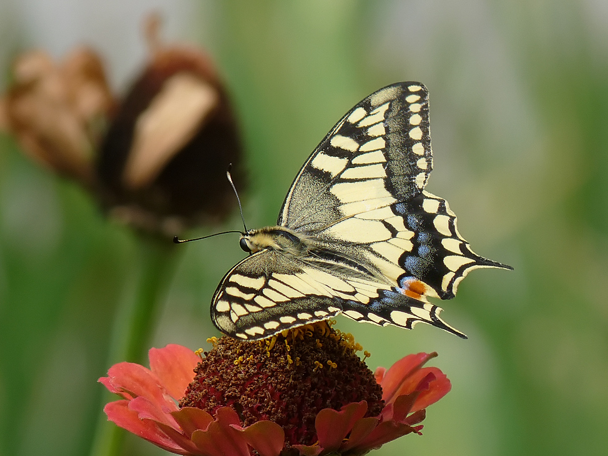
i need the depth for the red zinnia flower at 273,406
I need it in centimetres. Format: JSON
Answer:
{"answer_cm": 17.0}
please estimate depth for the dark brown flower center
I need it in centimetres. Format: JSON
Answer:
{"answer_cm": 17.2}
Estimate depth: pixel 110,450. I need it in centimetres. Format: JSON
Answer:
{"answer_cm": 27.0}
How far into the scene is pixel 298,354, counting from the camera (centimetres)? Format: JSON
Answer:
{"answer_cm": 17.5}
